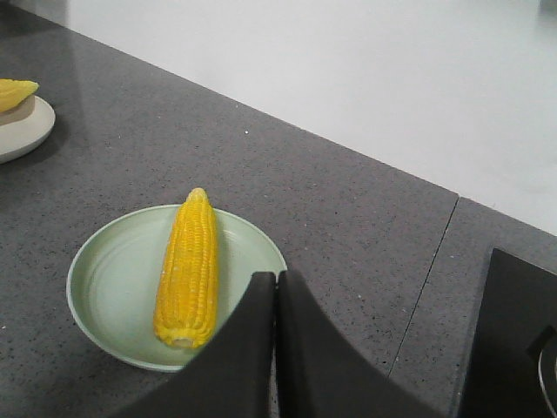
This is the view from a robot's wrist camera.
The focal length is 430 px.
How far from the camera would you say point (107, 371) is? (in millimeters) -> 337 millimeters
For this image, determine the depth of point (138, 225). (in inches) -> 17.7 inches
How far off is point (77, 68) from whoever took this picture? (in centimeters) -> 76.8 centimeters
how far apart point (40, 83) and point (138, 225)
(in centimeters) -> 40.3 centimeters
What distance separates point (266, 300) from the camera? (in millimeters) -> 97 millimeters
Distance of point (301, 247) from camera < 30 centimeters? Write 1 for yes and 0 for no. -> 0
